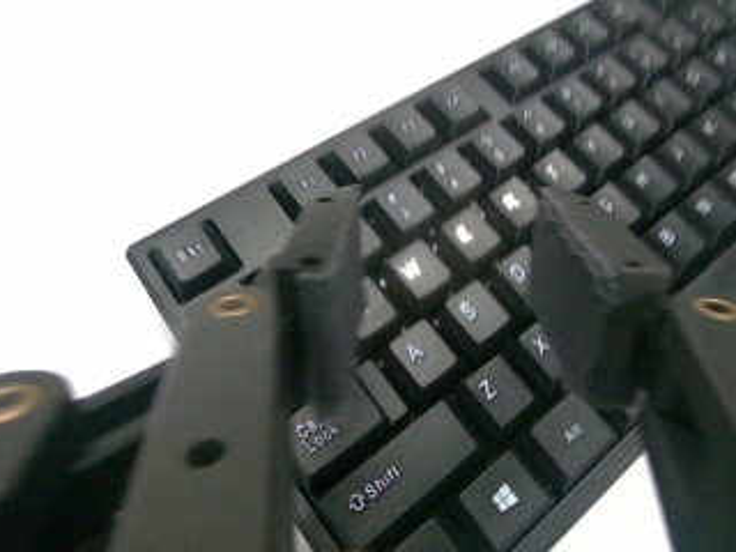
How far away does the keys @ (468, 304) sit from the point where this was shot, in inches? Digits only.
5.2

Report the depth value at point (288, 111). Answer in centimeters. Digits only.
18.7

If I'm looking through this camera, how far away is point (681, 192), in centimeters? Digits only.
15.4

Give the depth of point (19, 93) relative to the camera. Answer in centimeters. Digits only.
18.9

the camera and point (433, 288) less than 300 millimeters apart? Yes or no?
yes

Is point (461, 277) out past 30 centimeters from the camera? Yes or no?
no

